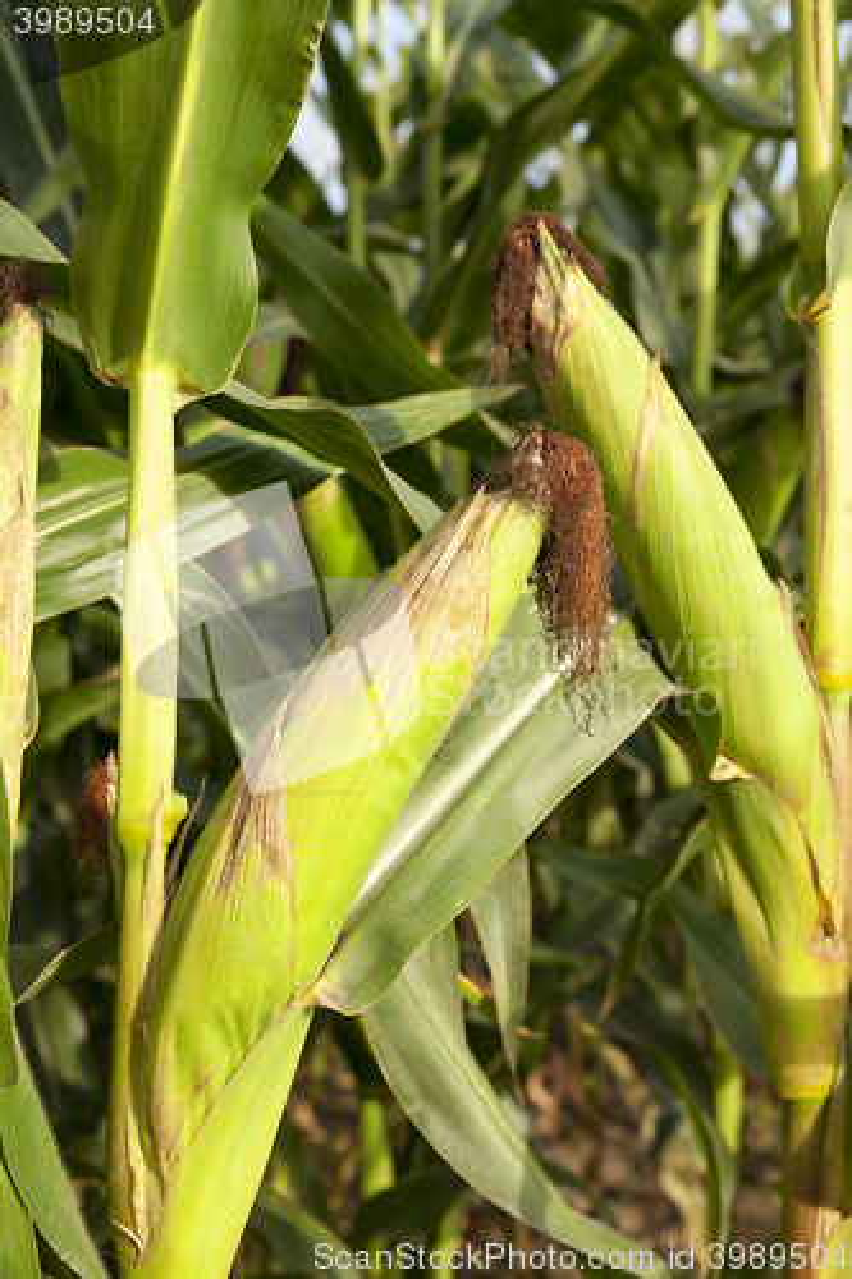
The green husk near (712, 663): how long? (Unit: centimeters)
30.5

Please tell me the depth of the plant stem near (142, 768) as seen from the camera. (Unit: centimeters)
35.1

